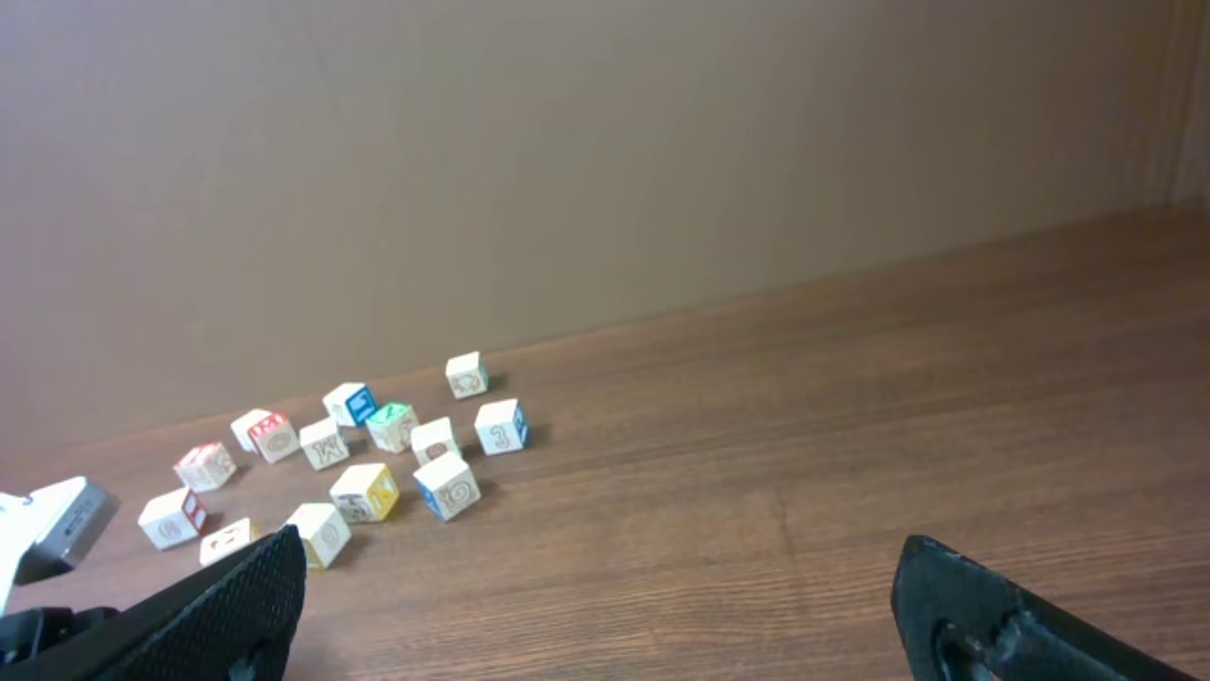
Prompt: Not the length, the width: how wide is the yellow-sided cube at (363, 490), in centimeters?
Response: 4.4

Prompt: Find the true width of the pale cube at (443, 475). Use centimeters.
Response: 3.4

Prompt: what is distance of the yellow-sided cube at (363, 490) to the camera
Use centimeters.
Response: 41.6

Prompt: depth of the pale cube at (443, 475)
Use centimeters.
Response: 40.7

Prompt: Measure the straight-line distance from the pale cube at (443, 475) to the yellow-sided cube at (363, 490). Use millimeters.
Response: 59

